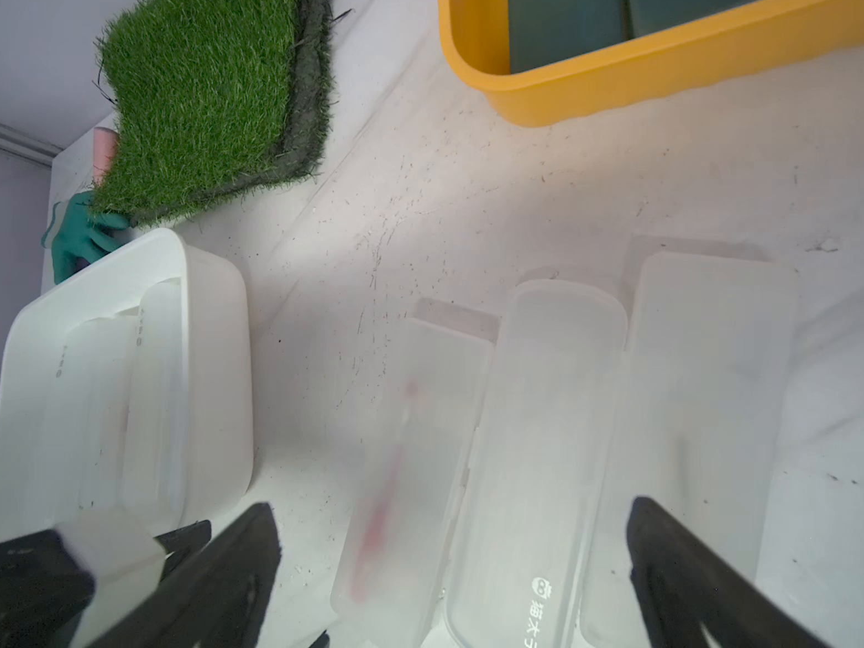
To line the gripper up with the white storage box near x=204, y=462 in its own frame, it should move 0.188 metres to the left and 0.139 metres down.
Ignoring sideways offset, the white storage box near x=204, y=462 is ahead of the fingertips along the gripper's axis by 0.142 metres.
